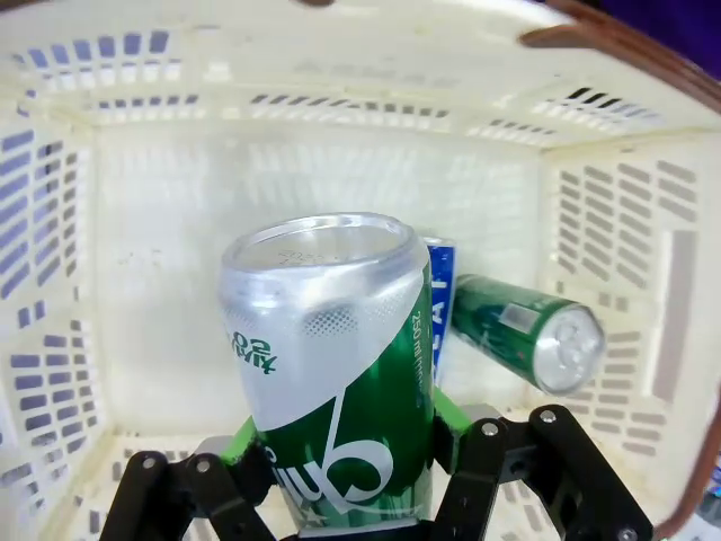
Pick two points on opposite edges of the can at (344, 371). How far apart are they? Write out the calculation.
Physical span ≈ 4.9 cm
Edge pixels: (241, 375), (430, 368)
Apparent span = √((430 − 241)² + (375 − 368)²) = 189 px
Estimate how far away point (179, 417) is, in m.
0.283
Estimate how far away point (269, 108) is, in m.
0.232
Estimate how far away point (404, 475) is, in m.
0.108
